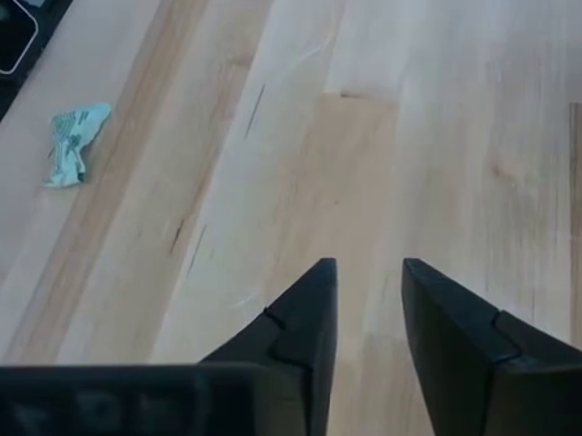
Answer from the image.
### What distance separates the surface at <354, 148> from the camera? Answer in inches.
8.5 in

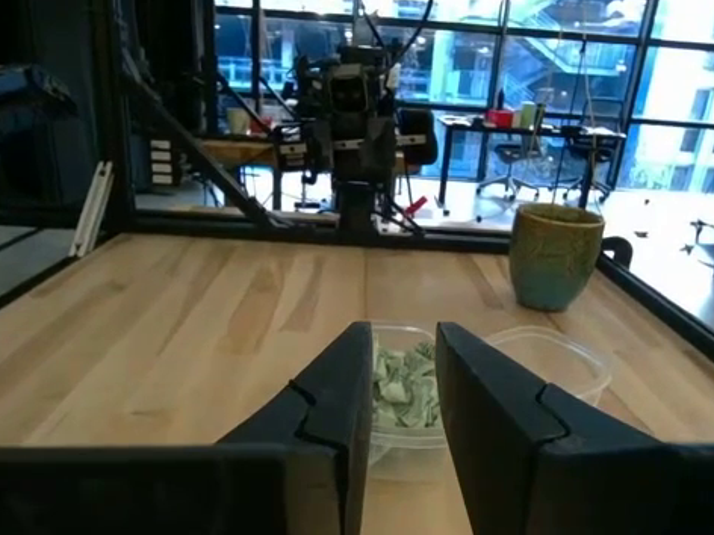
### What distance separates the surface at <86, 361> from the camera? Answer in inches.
16.8 in

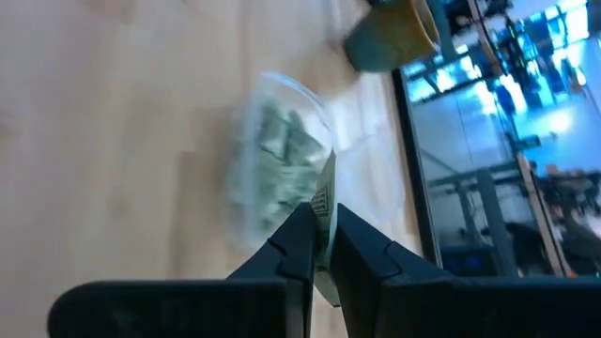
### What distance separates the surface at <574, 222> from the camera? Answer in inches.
112.8 in

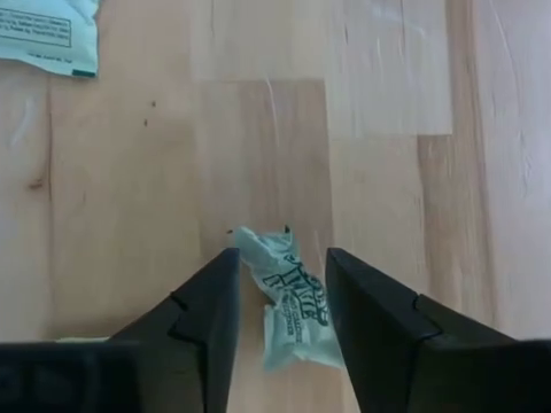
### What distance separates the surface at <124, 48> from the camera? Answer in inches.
4.5 in

